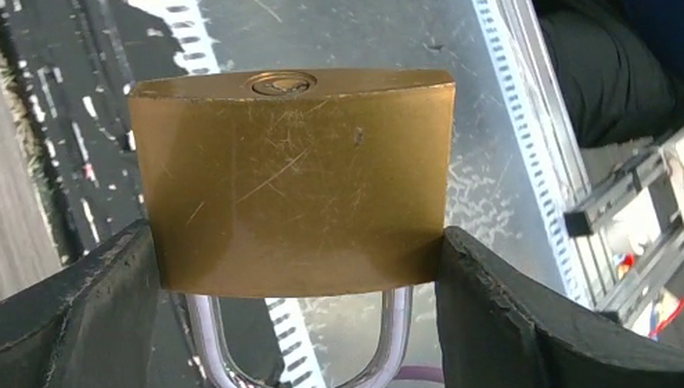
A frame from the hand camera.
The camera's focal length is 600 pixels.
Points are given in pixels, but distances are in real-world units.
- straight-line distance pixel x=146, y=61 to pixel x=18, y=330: 31.4 cm
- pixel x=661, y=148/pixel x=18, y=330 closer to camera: pixel x=18, y=330
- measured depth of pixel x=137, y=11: 36.7 cm
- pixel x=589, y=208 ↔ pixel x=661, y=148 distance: 23.5 cm
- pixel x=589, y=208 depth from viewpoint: 67.1 cm
